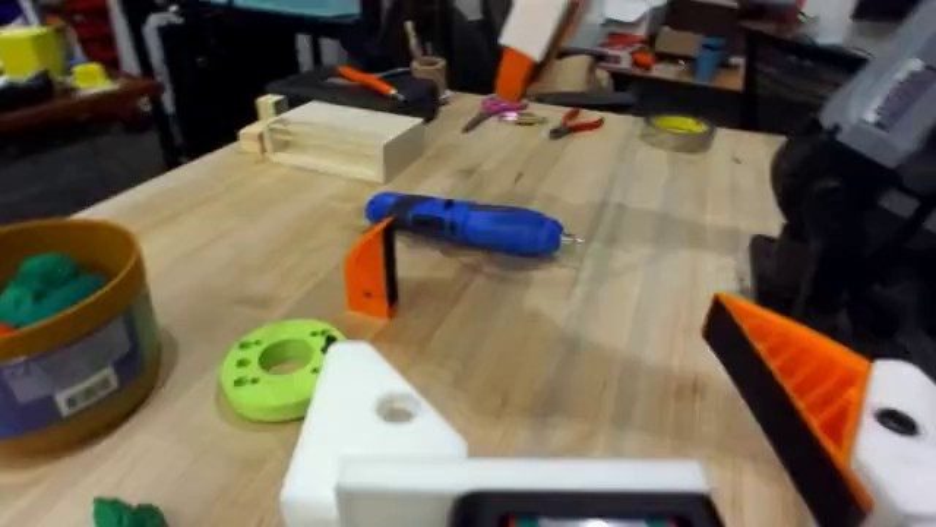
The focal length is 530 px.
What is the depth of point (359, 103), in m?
0.775
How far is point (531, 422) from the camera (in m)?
0.360
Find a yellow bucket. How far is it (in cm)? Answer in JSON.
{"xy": [79, 359], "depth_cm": 30.6}
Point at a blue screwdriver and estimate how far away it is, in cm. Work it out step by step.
Position in the image: (495, 227)
Endpoints: (469, 244), (477, 203)
Size in pixels = √((477 - 469)² + (244 - 203)²) = 42 px
Actual size ≈ 4.2 cm
Depth = focal length × actual size / size in pixels = 530 × 4.2 / 42 = 53.0 cm
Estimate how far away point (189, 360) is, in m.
0.402
